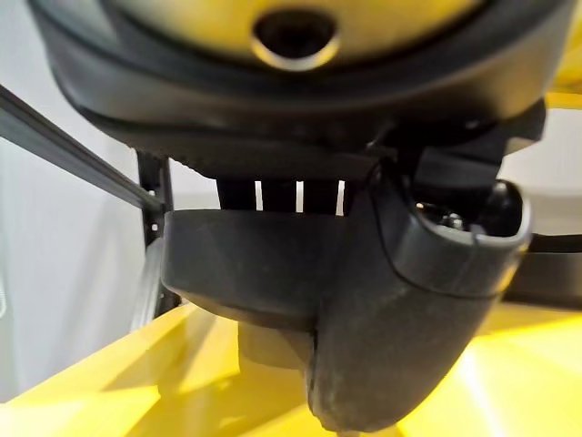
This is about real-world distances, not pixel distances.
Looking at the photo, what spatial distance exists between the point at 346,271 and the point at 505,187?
4.3 centimetres

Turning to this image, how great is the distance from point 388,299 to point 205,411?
0.338ft

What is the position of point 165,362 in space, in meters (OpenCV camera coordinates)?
(-0.072, 0.070, 0.145)

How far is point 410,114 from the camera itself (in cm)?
5.7

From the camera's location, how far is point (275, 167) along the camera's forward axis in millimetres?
73

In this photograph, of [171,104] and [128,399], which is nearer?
[171,104]

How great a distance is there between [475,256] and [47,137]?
1.467 feet

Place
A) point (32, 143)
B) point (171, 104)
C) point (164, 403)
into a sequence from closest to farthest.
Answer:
point (171, 104)
point (164, 403)
point (32, 143)

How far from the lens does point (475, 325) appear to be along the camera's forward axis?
2.70 inches

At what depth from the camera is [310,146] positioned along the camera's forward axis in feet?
0.207

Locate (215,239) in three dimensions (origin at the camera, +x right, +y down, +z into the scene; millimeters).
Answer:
(-29, 3, 91)

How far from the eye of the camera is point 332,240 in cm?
8.3

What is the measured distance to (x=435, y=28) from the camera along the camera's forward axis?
0.047 meters

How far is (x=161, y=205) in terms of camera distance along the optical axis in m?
0.541

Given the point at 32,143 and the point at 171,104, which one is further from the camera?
the point at 32,143

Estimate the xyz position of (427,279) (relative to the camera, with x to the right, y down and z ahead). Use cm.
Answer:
(2.8, 1.1, 6.1)

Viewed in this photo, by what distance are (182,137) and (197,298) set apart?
0.180 feet

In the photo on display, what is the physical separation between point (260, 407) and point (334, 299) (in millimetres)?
72

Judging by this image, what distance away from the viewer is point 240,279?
3.50 inches

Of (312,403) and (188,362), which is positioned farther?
(188,362)

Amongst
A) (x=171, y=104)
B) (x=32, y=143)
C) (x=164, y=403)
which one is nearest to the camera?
(x=171, y=104)

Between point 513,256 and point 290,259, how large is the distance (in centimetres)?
5.7

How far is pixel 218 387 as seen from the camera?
130 millimetres
